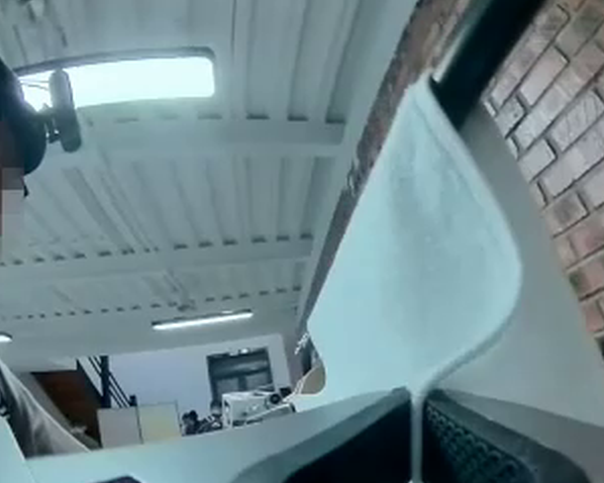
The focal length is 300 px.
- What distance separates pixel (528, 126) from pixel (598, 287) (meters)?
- 0.337 meters.
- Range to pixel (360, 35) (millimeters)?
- 1358 millimeters.
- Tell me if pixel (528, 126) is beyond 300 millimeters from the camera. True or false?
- True.
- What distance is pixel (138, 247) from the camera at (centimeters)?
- 293.3 centimeters.
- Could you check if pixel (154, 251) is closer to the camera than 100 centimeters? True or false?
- False.
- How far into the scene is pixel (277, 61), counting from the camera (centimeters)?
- 149.1 centimeters.
